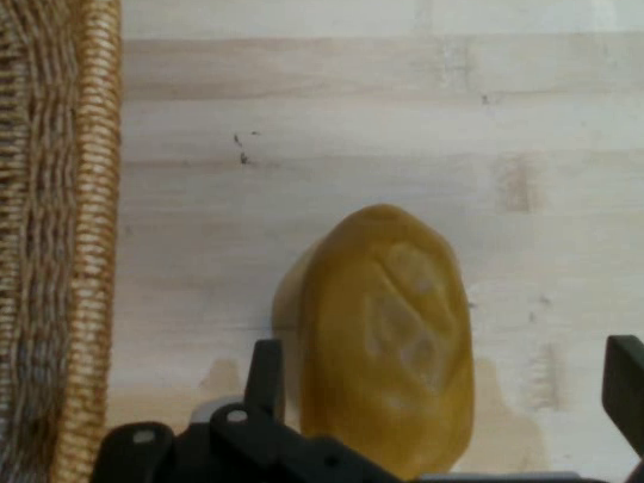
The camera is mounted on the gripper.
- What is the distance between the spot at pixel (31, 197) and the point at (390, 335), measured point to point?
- About 13.5 cm.
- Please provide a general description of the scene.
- A yellowish-brown, smooth-looking object rests on a pale wooden surface, with black gripper fingers visible near the bottom and right edges of the view. A woven, straw-coloured item, which resembles the side of a basket, runs along the left edge. The wooden surface bears a few small dark marks.
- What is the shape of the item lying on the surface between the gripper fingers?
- It has a rounded, elongated shape that is roughly oval.
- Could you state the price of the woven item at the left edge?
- Its price cannot be determined from the photo.
